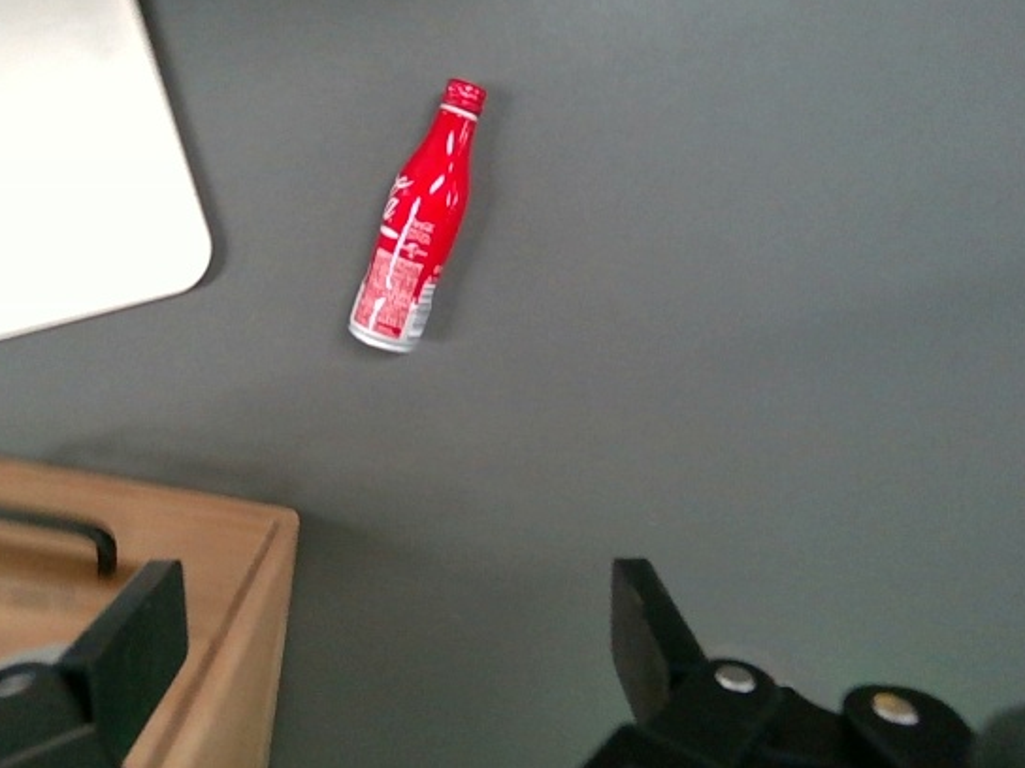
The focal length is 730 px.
Q1. Teleop here, how wide is the coke bottle located at (424, 206) so I can set the jaws?
A1. About 5.3 cm.

Q2. The coke bottle located at (424, 206) length?
A2. About 19.3 cm.

